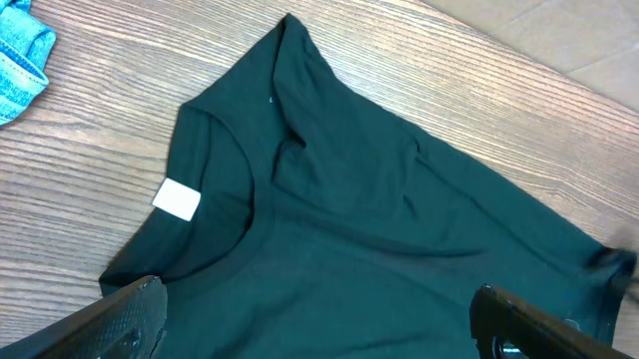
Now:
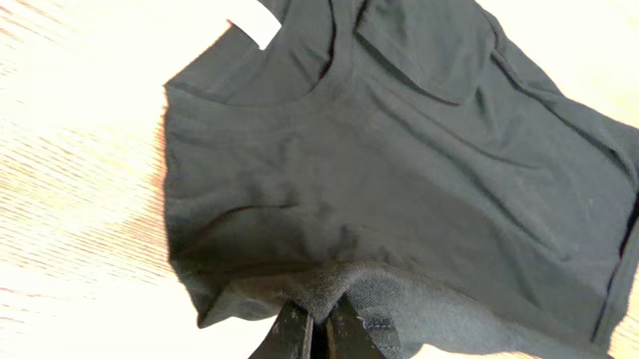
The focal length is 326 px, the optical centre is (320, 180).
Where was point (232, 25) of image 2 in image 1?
[154, 208]
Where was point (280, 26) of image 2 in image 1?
[200, 196]
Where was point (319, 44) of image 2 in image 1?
[240, 199]
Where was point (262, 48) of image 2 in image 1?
[187, 219]
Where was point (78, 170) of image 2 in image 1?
out of view
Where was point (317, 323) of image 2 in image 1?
on the gripper
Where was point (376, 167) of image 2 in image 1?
[311, 297]
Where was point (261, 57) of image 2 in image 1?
[188, 226]
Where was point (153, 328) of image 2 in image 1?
out of view
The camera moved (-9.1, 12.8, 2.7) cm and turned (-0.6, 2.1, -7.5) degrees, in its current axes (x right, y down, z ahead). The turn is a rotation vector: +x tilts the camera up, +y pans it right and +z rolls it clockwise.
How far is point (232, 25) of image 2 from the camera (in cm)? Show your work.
In image 1: (154, 208)
Lens distortion: small
With the camera's turn undone = (154, 208) rotated by (0.6, -2.1, 7.5) degrees = (137, 182)
Disparity in y = 182 - 25 = 157 px
Pixels from centre = 182 - 180 = 2 px
Depth = (focal length * move down - pixels from centre * move ahead) / disparity = (326 * 12.8 - 2 * 2.7) / 157 = (4172.8 - 5.4) / 157 = 4167.4 / 157 = 26.5 cm
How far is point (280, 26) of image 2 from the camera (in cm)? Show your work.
In image 1: (200, 196)
Lens distortion: small
With the camera's turn undone = (200, 196) rotated by (0.6, -2.1, 7.5) degrees = (185, 176)
Disparity in y = 176 - 26 = 150 px
Pixels from centre = 176 - 180 = -4 px
Depth = (focal length * move down - pixels from centre * move ahead) / disparity = (326 * 12.8 - (-4) * 2.7) / 150 = (4172.8 - (-10.8)) / 150 = 4183.6 / 150 = 27.9 cm
